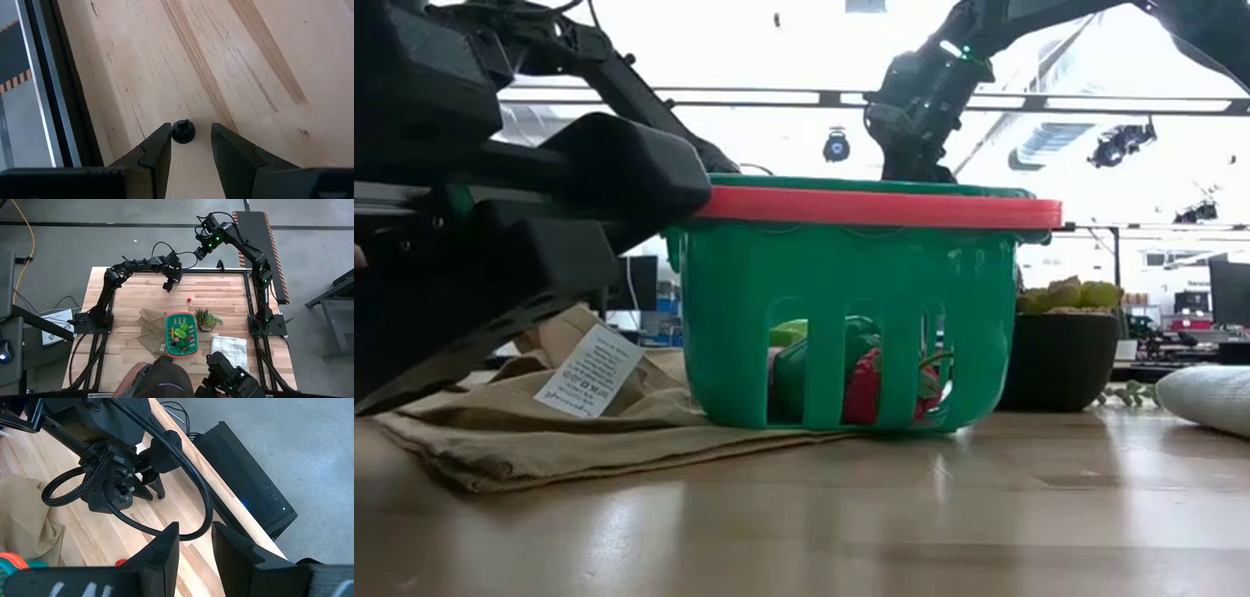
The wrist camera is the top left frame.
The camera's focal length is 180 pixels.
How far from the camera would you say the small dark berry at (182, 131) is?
110 millimeters

